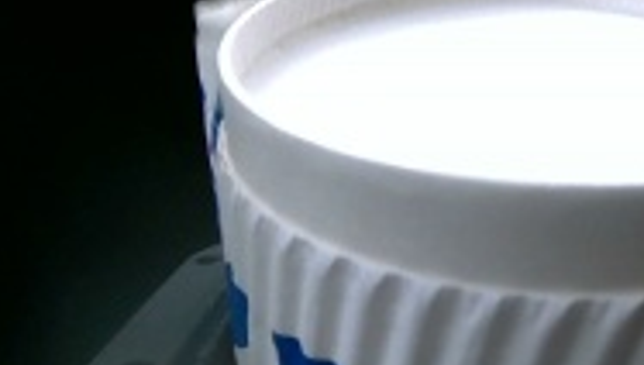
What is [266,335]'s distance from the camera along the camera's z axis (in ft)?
0.213

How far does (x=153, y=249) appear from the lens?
136.2 cm

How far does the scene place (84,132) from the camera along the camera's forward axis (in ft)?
4.173

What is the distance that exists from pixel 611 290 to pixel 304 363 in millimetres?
26

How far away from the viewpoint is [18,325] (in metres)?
1.284

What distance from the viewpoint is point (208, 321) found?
0.082m

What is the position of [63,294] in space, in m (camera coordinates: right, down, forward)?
(-0.415, 0.186, 1.305)

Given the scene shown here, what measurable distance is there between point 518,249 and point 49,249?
131.2cm

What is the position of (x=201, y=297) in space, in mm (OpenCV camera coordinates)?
(-13, 13, 86)

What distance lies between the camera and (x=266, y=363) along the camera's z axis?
0.218 feet

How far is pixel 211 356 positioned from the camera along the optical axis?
0.078 metres

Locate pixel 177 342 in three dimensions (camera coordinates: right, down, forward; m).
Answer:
(-0.014, 0.016, 0.078)

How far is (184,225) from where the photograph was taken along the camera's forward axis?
1.377 metres

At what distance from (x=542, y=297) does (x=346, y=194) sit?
16mm

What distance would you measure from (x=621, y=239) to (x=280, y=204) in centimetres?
2.6

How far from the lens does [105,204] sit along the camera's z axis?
1.305m

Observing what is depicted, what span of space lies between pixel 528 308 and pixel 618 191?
0.010 meters
